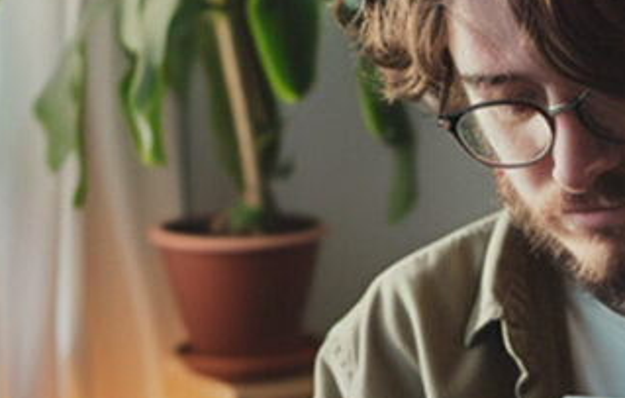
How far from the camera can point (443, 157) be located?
2752 mm

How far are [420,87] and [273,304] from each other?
1.02 meters

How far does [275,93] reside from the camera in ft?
7.75

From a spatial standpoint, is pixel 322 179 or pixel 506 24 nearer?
pixel 506 24

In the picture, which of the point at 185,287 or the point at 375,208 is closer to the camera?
the point at 185,287

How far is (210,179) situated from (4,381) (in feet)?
2.18

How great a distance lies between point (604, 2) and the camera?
1.14 metres

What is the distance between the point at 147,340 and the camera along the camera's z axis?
8.26ft

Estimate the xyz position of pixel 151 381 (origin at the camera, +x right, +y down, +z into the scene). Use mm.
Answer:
(-240, 273, 2524)

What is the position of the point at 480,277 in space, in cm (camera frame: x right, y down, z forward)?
(14, 6, 137)

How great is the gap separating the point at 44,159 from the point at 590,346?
1092 millimetres

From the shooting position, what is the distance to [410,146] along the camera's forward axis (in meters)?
2.34

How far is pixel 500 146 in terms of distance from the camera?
123 centimetres

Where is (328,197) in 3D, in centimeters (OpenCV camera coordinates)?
(3, 0, 280)

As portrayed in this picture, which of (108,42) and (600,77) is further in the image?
(108,42)

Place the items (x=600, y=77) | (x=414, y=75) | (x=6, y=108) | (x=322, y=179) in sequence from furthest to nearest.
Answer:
(x=322, y=179) → (x=6, y=108) → (x=414, y=75) → (x=600, y=77)

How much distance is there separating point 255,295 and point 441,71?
3.40 ft

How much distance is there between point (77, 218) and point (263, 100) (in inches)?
12.4

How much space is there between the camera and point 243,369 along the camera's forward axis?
2339 millimetres

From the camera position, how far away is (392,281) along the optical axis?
4.51 feet

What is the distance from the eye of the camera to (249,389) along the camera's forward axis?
231cm

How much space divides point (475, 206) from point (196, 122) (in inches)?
18.6

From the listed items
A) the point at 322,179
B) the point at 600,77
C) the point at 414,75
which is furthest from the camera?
the point at 322,179
